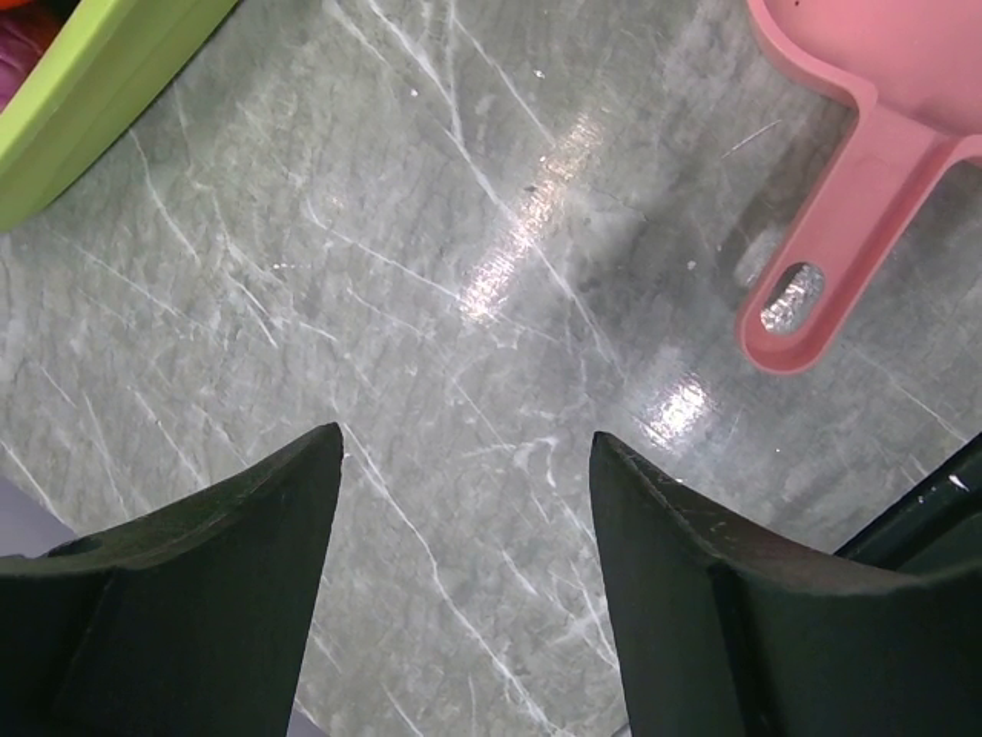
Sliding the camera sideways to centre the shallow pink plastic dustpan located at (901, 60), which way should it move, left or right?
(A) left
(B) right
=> B
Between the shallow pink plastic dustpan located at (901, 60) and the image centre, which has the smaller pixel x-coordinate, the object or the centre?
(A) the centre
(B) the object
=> A
